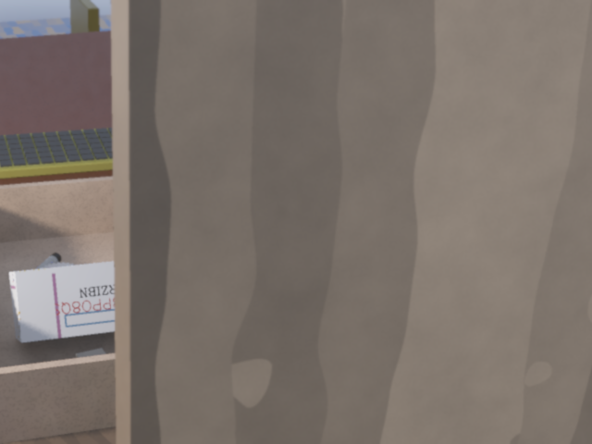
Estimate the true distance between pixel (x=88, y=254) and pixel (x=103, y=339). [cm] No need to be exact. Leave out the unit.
19
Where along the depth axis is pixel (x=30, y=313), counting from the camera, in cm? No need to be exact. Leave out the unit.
108
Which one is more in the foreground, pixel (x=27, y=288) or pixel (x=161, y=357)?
pixel (x=161, y=357)
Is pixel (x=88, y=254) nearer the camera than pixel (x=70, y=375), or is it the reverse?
pixel (x=70, y=375)
